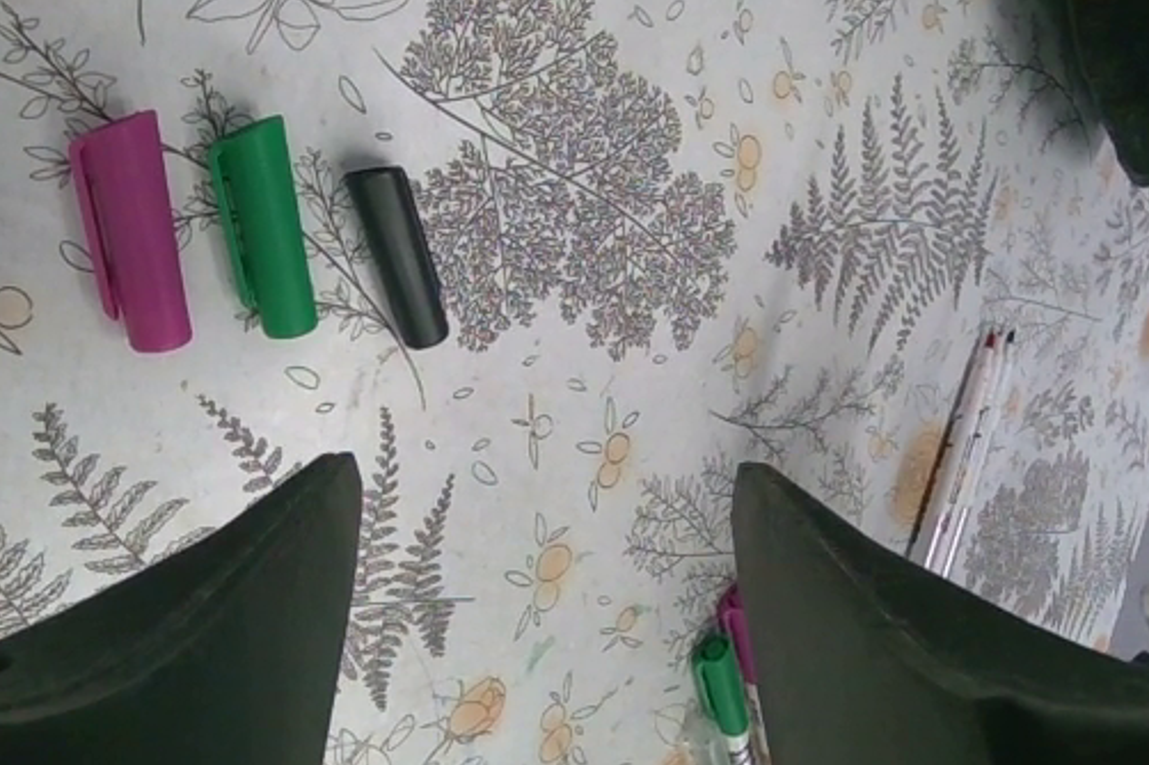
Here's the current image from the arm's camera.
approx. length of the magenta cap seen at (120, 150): 4.0 cm
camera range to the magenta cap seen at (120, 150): 16.2 cm
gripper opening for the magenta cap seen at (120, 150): 1.5 cm
